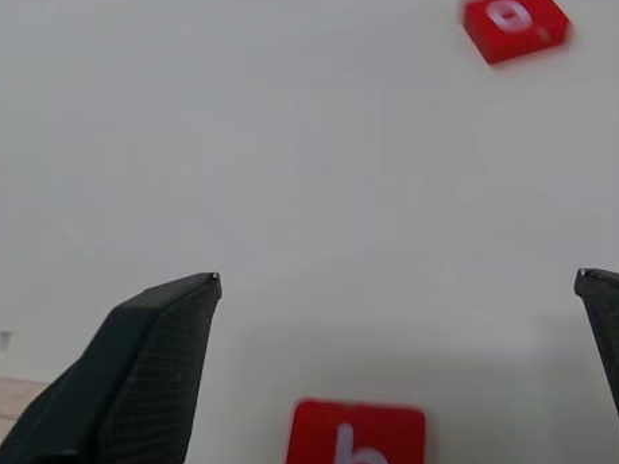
If you stretched a string from the surface at (x=616, y=390) straight to the surface at (x=588, y=281), how long would it be in m? Just the number.
Answer: 0.021
which is nearer, the surface at (x=107, y=331) or the surface at (x=354, y=416)
Answer: surface at (x=107, y=331)
From where this photo was taken, how far away is the surface at (x=588, y=281) in m? Just the number.
Answer: 0.097
